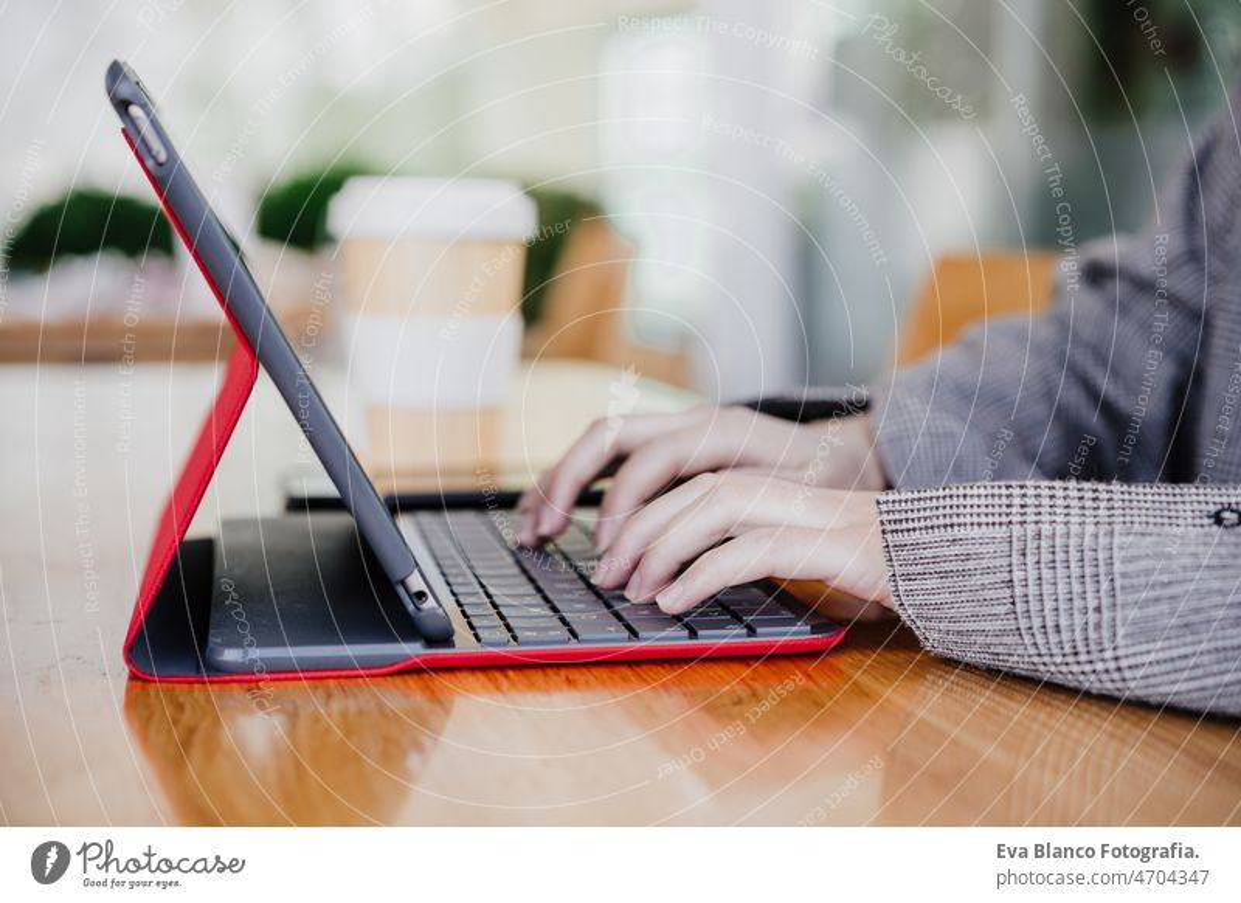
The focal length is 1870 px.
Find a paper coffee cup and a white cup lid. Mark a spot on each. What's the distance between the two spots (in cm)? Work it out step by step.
Paper coffee cup: at (432, 314), depth ≈ 84.7 cm
White cup lid: at (432, 208), depth ≈ 78.4 cm
Difference across the image ≈ 4.0 cm
Depth difference = 84.7 - 78.4 = 6.3 cm
Total distance = √(difference across the image² + depth difference²) = √(4.0² + 6.3²) = 7.5 cm
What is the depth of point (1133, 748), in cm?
45.4
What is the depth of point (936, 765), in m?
0.443
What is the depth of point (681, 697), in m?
0.472
